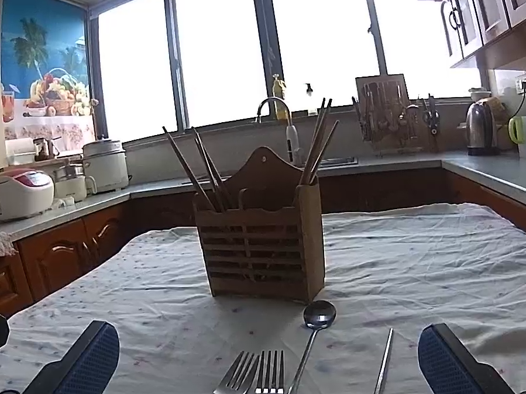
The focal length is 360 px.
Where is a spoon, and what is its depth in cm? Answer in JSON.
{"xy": [318, 313], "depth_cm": 36.5}
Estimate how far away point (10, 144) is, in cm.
154.0
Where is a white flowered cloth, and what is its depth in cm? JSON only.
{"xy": [406, 270], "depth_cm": 45.4}
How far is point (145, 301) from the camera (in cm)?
47.4
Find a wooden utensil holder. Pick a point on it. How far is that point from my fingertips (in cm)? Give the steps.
Where the fingertips would meet: at (269, 317), depth ≈ 12.9 cm
Wooden utensil holder: at (263, 246), depth ≈ 42.4 cm
Forward = object depth - fingertip depth = 42.4 - 12.9 = 29.5 cm
Right of the fingertips ≈ -0.4 cm
Down from the fingertips ≈ -0.3 cm
Straight-line distance = √(forward² + right² + down²) = √(29.5² + (-0.4)² + (-0.3)²) = 29.5 cm
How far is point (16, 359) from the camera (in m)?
0.326
